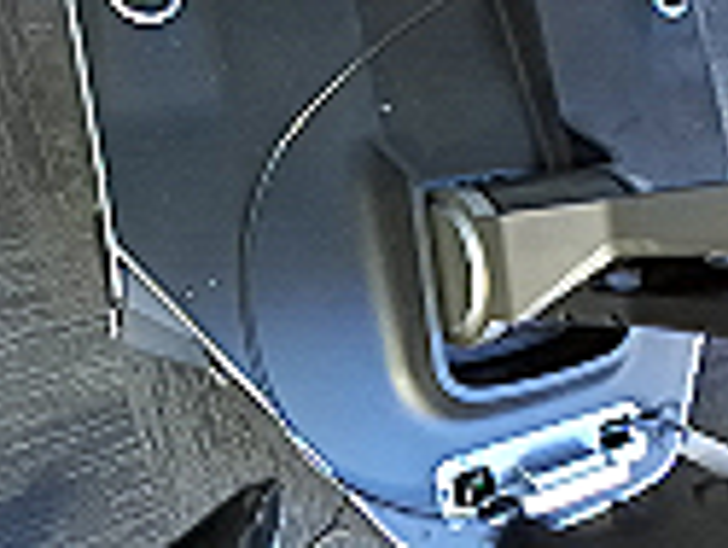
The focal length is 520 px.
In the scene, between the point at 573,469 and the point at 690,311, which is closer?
the point at 690,311

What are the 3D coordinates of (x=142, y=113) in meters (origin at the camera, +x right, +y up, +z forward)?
(-0.165, 0.119, 0.385)

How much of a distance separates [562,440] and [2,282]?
628 mm

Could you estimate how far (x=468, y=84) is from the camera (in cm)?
53.1

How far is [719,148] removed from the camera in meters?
0.604

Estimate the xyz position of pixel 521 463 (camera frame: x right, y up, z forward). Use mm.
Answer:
(138, -167, 461)

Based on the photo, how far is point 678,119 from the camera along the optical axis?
586 mm

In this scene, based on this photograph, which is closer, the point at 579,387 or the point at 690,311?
the point at 690,311

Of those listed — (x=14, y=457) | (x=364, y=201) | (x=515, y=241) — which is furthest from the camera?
(x=14, y=457)

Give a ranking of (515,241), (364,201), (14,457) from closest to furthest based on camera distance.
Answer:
(515,241) < (364,201) < (14,457)

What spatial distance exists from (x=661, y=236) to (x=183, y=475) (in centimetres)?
63.3

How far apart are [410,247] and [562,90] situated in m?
0.255

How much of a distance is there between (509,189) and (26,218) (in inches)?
21.58

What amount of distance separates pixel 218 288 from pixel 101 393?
35.7 cm

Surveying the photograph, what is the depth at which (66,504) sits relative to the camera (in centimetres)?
61.8

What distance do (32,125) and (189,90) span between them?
33.2cm

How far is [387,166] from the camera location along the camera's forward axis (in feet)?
1.419

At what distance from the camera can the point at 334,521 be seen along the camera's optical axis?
2.571 feet

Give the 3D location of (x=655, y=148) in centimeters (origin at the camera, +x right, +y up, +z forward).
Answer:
(30.8, 13.2, 56.7)

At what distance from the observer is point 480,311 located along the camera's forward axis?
14.82 inches

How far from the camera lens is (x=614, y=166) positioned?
1.476 ft

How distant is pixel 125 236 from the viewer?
14.57 inches
